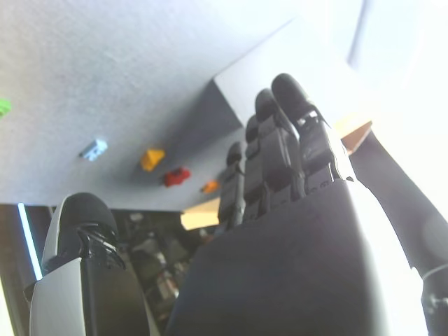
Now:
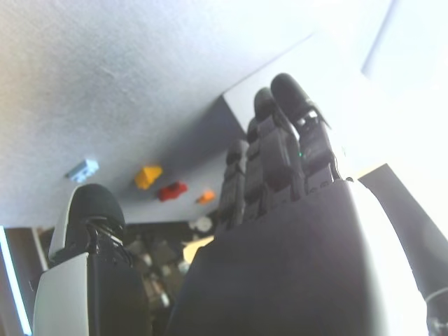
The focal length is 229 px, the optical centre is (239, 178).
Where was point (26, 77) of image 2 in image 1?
[45, 61]
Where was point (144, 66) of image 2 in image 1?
[141, 51]
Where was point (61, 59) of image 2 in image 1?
[73, 45]
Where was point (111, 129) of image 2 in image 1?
[116, 111]
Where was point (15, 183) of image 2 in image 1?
[36, 160]
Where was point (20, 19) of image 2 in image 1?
[40, 12]
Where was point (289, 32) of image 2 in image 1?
[269, 18]
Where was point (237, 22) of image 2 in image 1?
[219, 9]
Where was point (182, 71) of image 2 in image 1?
[174, 56]
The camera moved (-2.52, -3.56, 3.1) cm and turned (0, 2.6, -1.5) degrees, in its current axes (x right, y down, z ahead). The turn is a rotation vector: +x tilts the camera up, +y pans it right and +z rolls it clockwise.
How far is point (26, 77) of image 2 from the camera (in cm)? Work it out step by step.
In image 1: (45, 61)
Lens distortion: too large to triangulate
Estimated depth ≈ 16.0 cm
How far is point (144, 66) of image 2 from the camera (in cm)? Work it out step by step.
In image 1: (141, 51)
Lens distortion: small
Without the rotation = (141, 51) rotated by (0, -2.6, 1.5) degrees = (132, 46)
Parallax in y = 46 - 66 = -20 px
Pixels from centre = 46 - 178 = -132 px
Depth = (focal length * move down - pixels from centre * move ahead) / parallax = (229 * (-3.56) - (-132) * 3.1) / (-20) = (-815.24 - (-409.2)) / (-20) = -406.04 / (-20) = 20.3 cm
